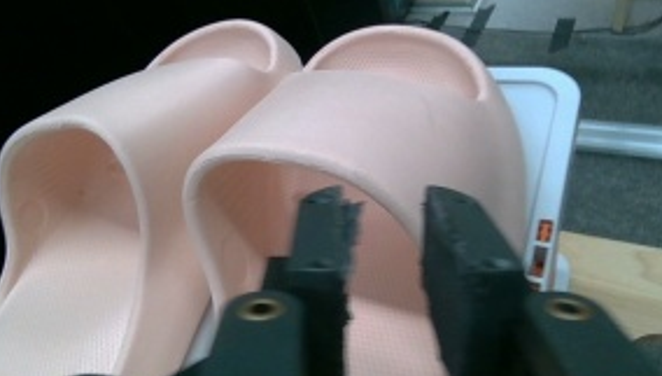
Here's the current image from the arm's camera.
The camera is separated from the spot at (x=623, y=89) by 123 cm.
The estimated depth of the spot at (x=586, y=363) from the camera is 6 cm.
A string stretched from the spot at (x=586, y=363) to the spot at (x=623, y=89) would measure 139 cm.
Relative to the camera, the spot at (x=208, y=129) sits at a depth of 21 cm.
The direct distance between the spot at (x=544, y=143) and the spot at (x=208, y=129) works out to 14 cm.
